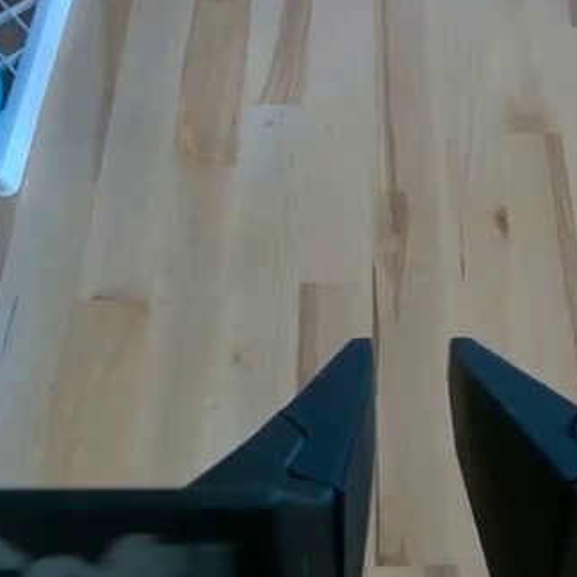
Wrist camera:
With respect to the fingers, the tray at x=9, y=145 is located on the left.
To be level with the tray at x=9, y=145, the gripper must still advance 265 millimeters.
